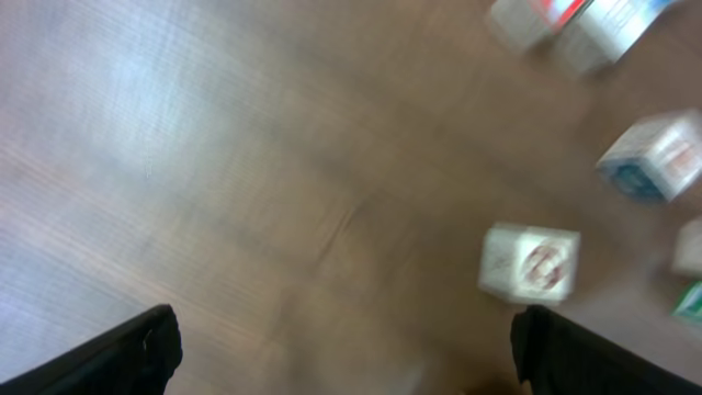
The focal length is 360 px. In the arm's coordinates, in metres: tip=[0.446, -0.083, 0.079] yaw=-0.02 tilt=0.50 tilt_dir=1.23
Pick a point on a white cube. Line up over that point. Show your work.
White cube: pixel (530, 254)
Where the gripper would land: (320, 267)
Offset right in the picture ~ 0.097 m
Offset up in the picture ~ 0.009 m
Picture right, in the arm's axes = (cos(yaw), sin(yaw)) = (cos(-0.02), sin(-0.02)) = (1.000, -0.020)
Picture up, in the arm's axes = (-sin(yaw), cos(yaw)) = (0.020, 1.000)
Move = offset right * picture right + offset up * picture up = 0.097 * (1.000, -0.020) + 0.009 * (0.020, 1.000) = (0.097, 0.007) m
New position = tip + move = (0.446, -0.083) + (0.097, 0.007) = (0.543, -0.076) m
Distance to move = sqrt(0.097**2 + 0.007**2) = 0.097 m
Already lined up (within 0.02 m)? 0.097 >= 0.02, so no
